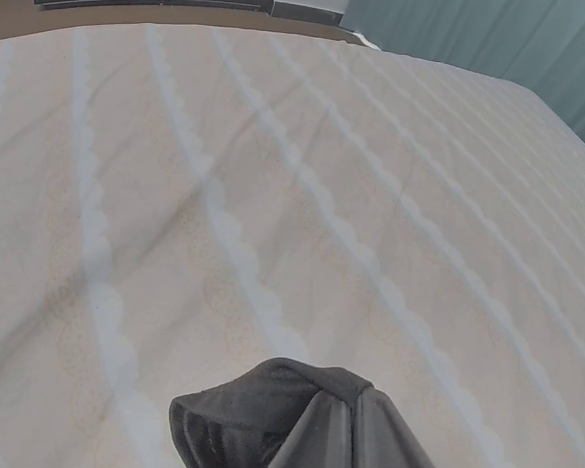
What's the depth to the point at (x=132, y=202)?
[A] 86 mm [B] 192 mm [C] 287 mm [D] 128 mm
B
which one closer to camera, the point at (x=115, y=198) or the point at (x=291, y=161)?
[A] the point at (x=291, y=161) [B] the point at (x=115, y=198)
B
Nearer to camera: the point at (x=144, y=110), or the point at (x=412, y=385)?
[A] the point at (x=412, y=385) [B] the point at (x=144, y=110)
A
